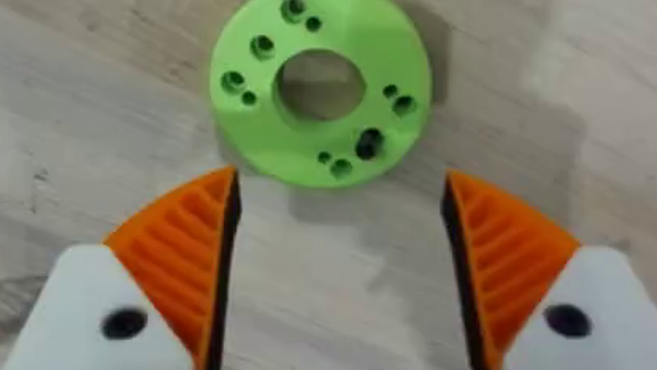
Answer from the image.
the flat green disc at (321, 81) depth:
24.4cm.
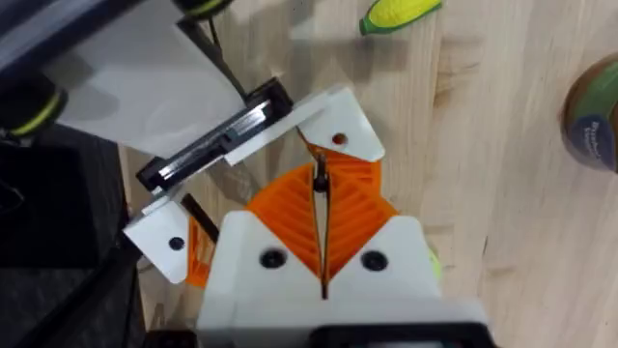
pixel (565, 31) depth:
37.3cm.
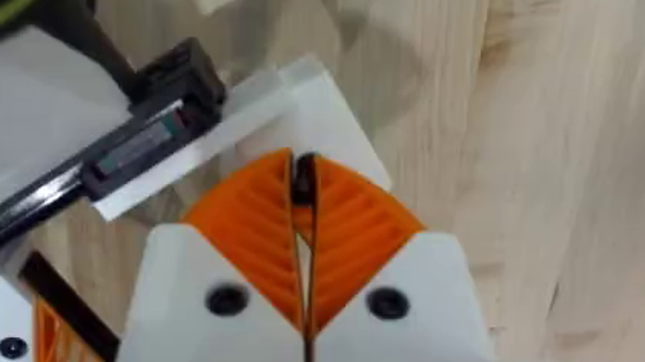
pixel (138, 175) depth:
17.2cm.
